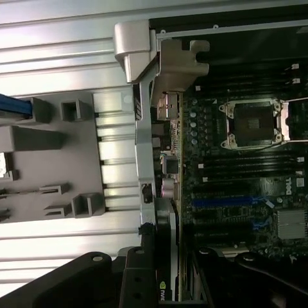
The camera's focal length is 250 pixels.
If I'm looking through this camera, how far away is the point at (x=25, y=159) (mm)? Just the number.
424

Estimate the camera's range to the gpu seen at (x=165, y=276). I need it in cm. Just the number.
13.7

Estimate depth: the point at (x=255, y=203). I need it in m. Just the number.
0.386

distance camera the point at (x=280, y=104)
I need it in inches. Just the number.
14.9

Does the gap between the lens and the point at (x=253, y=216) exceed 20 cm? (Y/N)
Y.

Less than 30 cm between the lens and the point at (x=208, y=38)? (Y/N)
Y.

